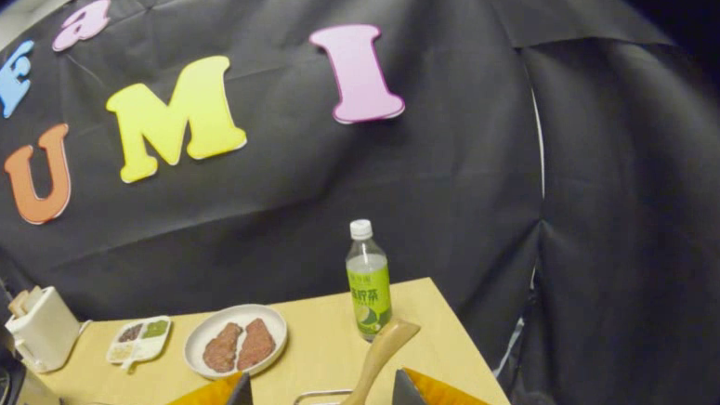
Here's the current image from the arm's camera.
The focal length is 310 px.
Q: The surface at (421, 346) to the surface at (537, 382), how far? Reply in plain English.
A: A string stretched from the surface at (421, 346) to the surface at (537, 382) would measure 820mm.
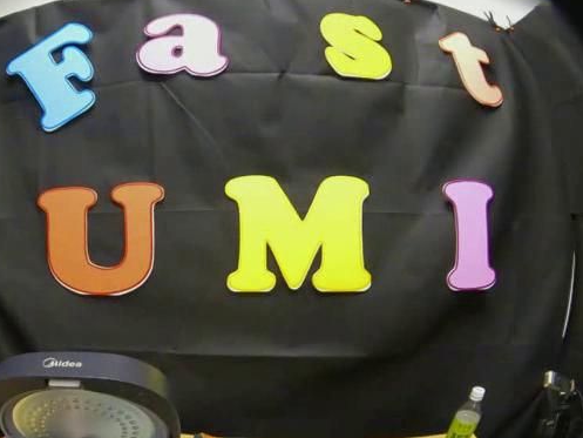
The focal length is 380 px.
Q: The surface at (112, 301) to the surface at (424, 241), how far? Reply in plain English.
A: A string stretched from the surface at (112, 301) to the surface at (424, 241) would measure 787mm.
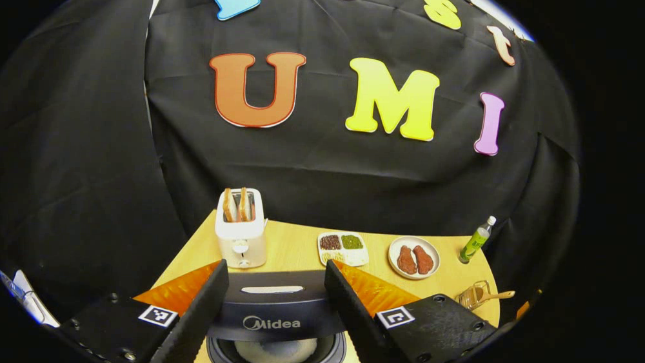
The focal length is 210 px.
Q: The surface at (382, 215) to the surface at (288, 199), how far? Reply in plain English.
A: A string stretched from the surface at (382, 215) to the surface at (288, 199) would measure 380mm.
